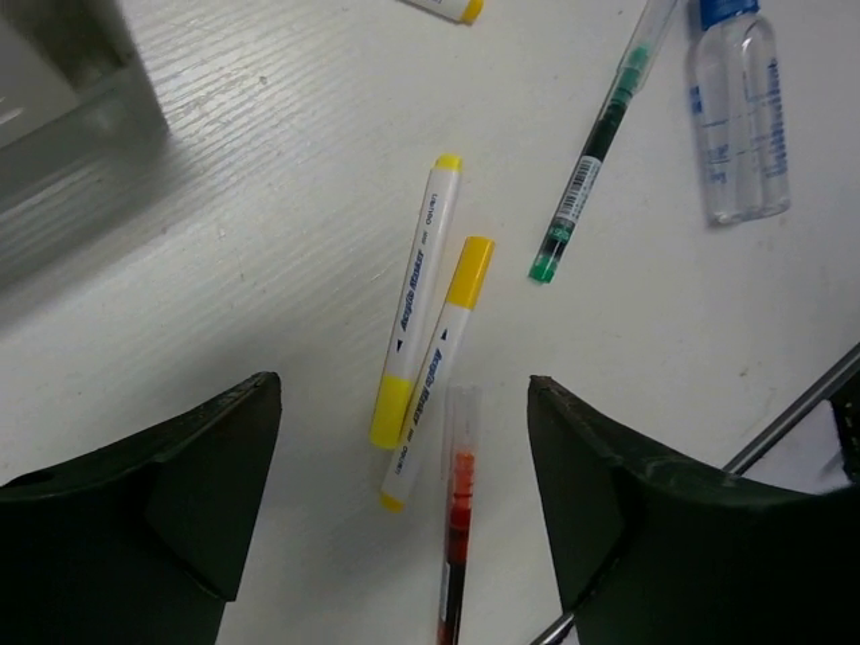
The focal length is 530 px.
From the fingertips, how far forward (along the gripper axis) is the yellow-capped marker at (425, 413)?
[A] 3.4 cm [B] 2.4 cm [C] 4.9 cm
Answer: A
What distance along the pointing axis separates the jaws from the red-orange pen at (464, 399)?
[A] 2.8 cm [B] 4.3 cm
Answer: B
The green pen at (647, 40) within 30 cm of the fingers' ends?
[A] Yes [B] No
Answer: A
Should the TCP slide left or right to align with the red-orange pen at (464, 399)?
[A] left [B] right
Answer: B
